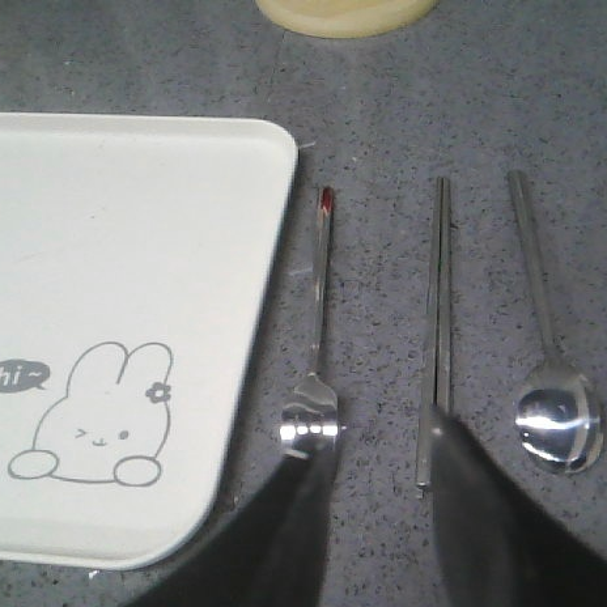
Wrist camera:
* **lateral correction for the small grey speech bubble located at 8,376:** Left
